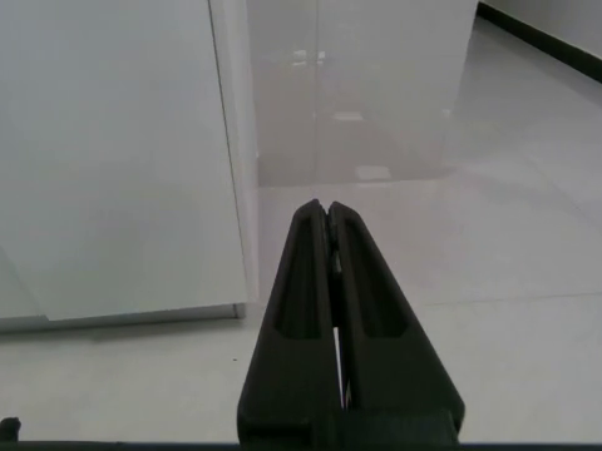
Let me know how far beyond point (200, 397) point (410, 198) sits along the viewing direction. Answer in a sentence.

From the camera, point (410, 198) is more distant than point (200, 397) by 395 mm.

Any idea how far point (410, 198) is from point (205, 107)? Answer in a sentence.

Between point (410, 198) and point (205, 107), the distance is 750 mm.

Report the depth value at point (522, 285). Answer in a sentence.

From the viewpoint of this photo, point (522, 285) is 898 mm away.

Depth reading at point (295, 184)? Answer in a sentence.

The distance from the camera to point (295, 184) is 1288 mm.

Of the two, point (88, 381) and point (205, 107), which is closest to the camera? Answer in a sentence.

Of point (205, 107) and point (88, 381), the one nearer the lens is point (205, 107).

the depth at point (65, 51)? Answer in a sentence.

The z-distance from the camera to point (65, 51) is 455 mm.

